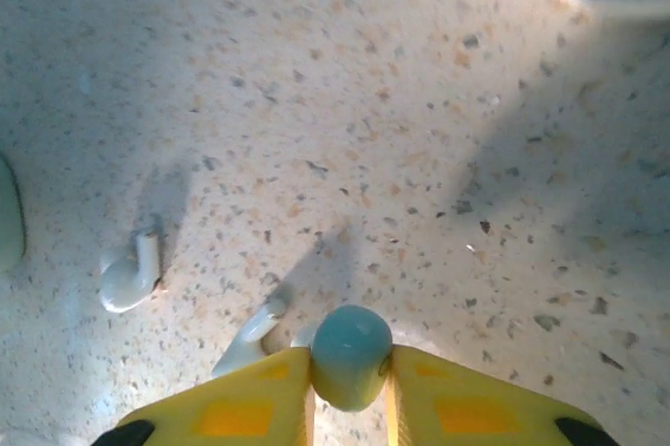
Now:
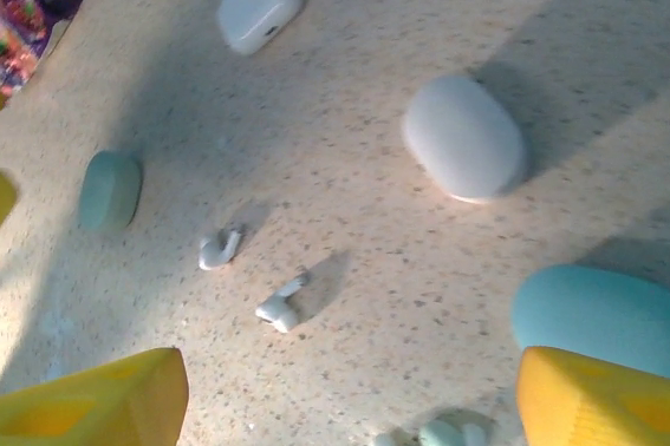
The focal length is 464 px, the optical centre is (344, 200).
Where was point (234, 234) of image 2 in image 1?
[145, 239]
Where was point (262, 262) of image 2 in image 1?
[205, 278]
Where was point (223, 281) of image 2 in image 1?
[161, 318]
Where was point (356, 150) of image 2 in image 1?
[301, 4]
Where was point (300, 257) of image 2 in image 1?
[262, 259]
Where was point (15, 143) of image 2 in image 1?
out of view
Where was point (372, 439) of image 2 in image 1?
out of view
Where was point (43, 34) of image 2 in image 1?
out of view
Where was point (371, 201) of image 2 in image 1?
[365, 107]
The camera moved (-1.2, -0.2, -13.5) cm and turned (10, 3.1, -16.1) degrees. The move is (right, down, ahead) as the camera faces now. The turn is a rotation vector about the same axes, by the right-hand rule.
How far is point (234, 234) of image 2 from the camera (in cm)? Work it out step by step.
In image 1: (145, 239)
Lens distortion: small
With the camera's turn undone = (145, 239) rotated by (-10, -3.1, 16.1) degrees = (96, 260)
Shift in x = 96 - 234 = -138 px
Pixels from centre = 96 - 344 = -248 px
Depth = (focal length * move right - pixels from centre * move ahead) / shift = (464 * (-1.2) - (-248) * (-13.5)) / (-138) = (-556.8 - 3348) / (-138) = -3904.8 / (-138) = 28.3 cm
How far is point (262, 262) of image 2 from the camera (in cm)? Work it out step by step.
In image 1: (205, 278)
Lens distortion: small
With the camera's turn undone = (205, 278) rotated by (-10, -3.1, 16.1) degrees = (142, 317)
Shift in x = 142 - 262 = -120 px
Pixels from centre = 142 - 344 = -202 px
Depth = (focal length * move right - pixels from centre * move ahead) / shift = (464 * (-1.2) - (-202) * (-13.5)) / (-120) = (-556.8 - 2727) / (-120) = -3283.8 / (-120) = 27.4 cm
